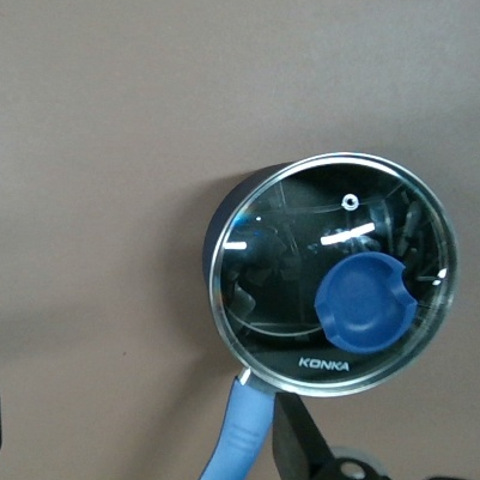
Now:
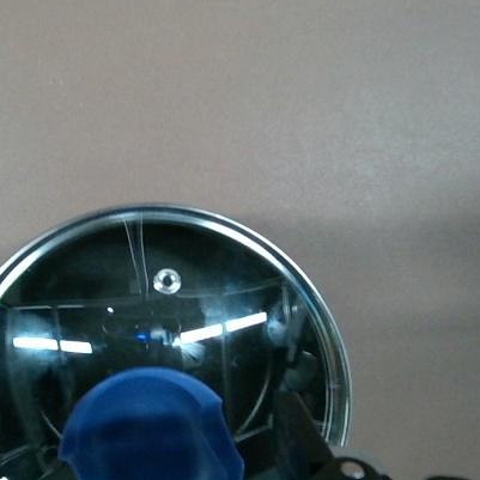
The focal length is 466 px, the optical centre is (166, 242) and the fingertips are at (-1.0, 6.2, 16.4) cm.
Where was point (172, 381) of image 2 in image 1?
[376, 257]
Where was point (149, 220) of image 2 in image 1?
[329, 163]
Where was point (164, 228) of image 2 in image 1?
[337, 166]
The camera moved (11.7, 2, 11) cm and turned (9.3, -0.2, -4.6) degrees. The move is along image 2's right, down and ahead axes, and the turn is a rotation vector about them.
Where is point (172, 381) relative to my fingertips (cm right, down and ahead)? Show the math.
In image 1: (376, 257)
Lens distortion: small
Without the rotation = (376, 257) rotated by (-9.3, 0.2, 4.6) degrees = (378, 351)
Disparity in x = 378 - 172 = 206 px
Pixels from centre = 378 - 166 = 212 px
Depth = (focal length × move right - pixels from centre × move ahead) / disparity = (466 × 11.7 - 212 × 11) / 206 = (5452.2 - 2332) / 206 = 3120.2 / 206 = 15.1 cm
Right of the camera = (x - centre x) × depth / focal length = (172 - 166) × 15.1 / 466 = 0.2 cm
Down from the camera = (y - centre y) × depth / focal length = (381 - 242) × 15.1 / 466 = 4.5 cm
From the fingertips = (right, down, depth) - fingertips = (0.2, 4.5, 15.1) - (-1.0, 6.2, 16.4) = (1.2, -1.7, -1.3) cm
Would the fingertips close on that exact spot? maybe
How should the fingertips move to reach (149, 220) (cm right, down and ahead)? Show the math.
In image 1: (329, 163)
Lens distortion: small
Without the rotation = (329, 163) rotated by (-9.3, 0.2, 4.6) degrees = (332, 252)
Disparity in x = 332 - 149 = 183 px
Pixels from centre = 332 - 166 = 166 px
Depth = (focal length × move right - pixels from centre × move ahead) / disparity = (466 × 11.7 - 166 × 11) / 183 = (5452.2 - 1826) / 183 = 3626.2 / 183 = 19.8 cm
Right of the camera = (x - centre x) × depth / focal length = (149 - 166) × 19.8 / 466 = -0.7 cm
Down from the camera = (y - centre y) × depth / focal length = (220 - 242) × 19.8 / 466 = -0.9 cm
From the fingertips = (right, down, depth) - fingertips = (-0.7, -0.9, 19.8) - (-1.0, 6.2, 16.4) = (0.3, -7.1, 3.4) cm
Would the fingertips close on that exact spot? no
